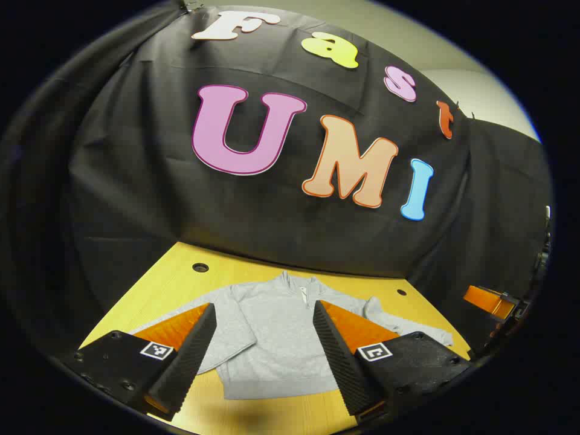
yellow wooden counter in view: Yes.
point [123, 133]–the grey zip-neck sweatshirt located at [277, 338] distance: 77cm.
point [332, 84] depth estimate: 48cm.
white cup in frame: No.
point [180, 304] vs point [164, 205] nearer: Point [180, 304].
